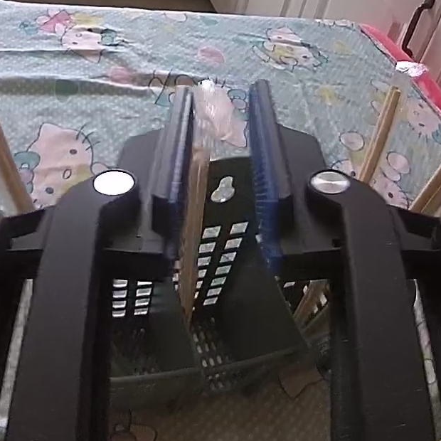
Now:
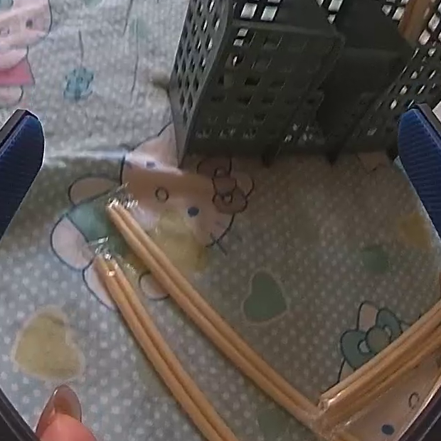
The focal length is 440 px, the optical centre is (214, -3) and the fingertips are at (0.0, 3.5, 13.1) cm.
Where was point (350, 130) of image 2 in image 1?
[265, 370]
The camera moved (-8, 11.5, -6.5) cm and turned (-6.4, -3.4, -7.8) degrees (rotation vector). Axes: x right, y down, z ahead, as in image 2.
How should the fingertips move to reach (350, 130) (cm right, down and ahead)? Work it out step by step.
Same point in image 1: (265, 370)
Lens distortion: too large to triangulate
Depth by eye ≈ 26.8 cm
Right of the camera ≈ 8.9 cm
Down from the camera ≈ 8.7 cm
Offset = (right, down, depth) - fingertips = (8.9, 8.7, 26.8) - (0.0, 3.5, 13.1) = (8.9, 5.2, 13.7) cm
Between the fingers? no
